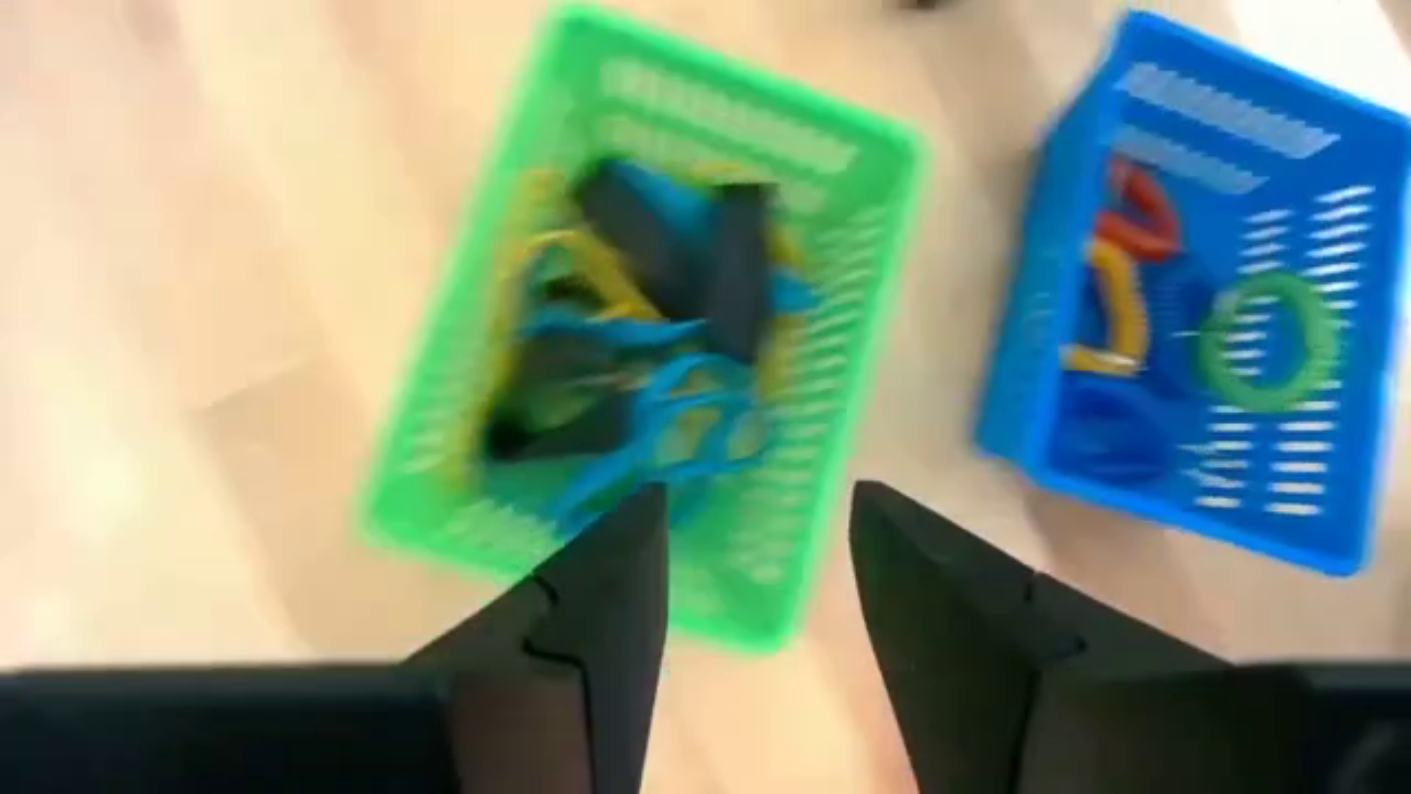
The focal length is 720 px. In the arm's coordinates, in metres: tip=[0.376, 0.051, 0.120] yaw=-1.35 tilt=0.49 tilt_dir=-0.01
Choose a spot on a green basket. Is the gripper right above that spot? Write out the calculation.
Green basket: at (642, 331)
Spot straight below the gripper: (688, 497)
Offset right in the picture ≈ -0.016 m
Offset up in the picture ≈ 0.050 m
Picture right, in the arm's axes = (cos(yaw), sin(yaw)) = (cos(-1.35), sin(-1.35)) = (0.219, -0.976)
Picture up, in the arm's axes = (-sin(yaw), cos(yaw)) = (0.976, 0.219)
Move = offset right * picture right + offset up * picture up = -0.016 * (0.219, -0.976) + 0.050 * (0.976, 0.219) = (0.045, 0.027) m
Target = tip + move = (0.376, 0.051) + (0.045, 0.027) = (0.421, 0.078) m
Length of the move = sqrt(0.045^2 + 0.027^2) = 0.052 m
Lined up (within 0.02 m)? 0.052 >= 0.02, so no
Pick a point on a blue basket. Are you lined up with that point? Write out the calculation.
Blue basket: at (1202, 312)
Spot straight below the gripper: (688, 497)
Offset right in the picture ≈ 0.191 m
Offset up in the picture ≈ 0.068 m
Picture right, in the arm's axes = (cos(yaw), sin(yaw)) = (cos(-1.35), sin(-1.35)) = (0.219, -0.976)
Picture up, in the arm's axes = (-sin(yaw), cos(yaw)) = (0.976, 0.219)
Move = offset right * picture right + offset up * picture up = 0.191 * (0.219, -0.976) + 0.068 * (0.976, 0.219) = (0.108, -0.172) m
Target = tip + move = (0.376, 0.051) + (0.108, -0.172) = (0.484, -0.121) m
Length of the move = sqrt(0.108^2 + (-0.172)^2) = 0.203 m
Lined up (within 0.02 m)? 0.203 >= 0.02, so no
